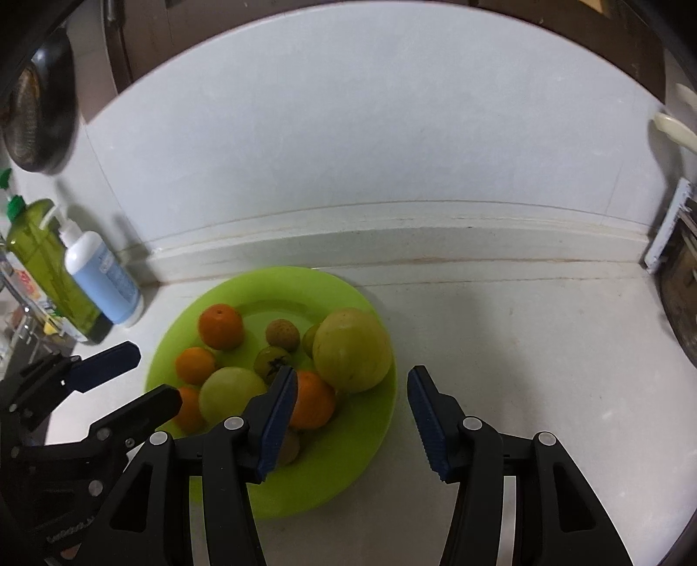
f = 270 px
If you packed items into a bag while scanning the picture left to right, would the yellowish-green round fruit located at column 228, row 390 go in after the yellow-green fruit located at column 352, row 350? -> no
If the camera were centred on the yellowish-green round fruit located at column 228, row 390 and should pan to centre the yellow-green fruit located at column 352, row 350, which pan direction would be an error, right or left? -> left
